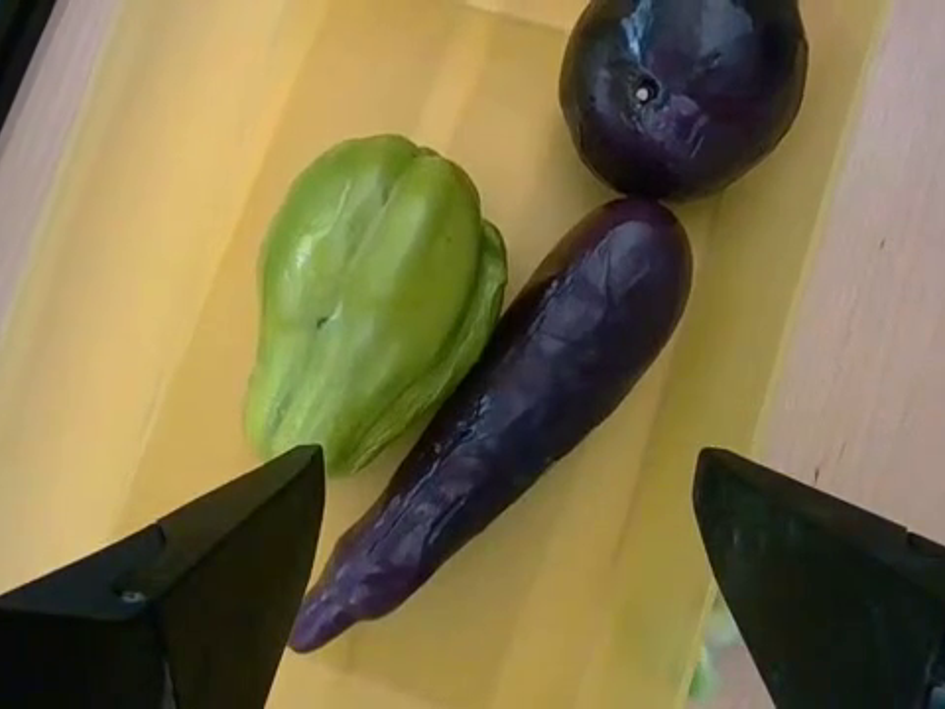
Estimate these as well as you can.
To carry the green pepper located at [371, 296] over to the round purple eggplant located at [684, 89], should the arm head toward the left side of the frame? Return JSON. -> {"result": "no"}
To help someone find the green pepper located at [371, 296], should I tell them to look right of the round purple eggplant located at [684, 89] in the image? Return JSON. -> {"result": "no"}
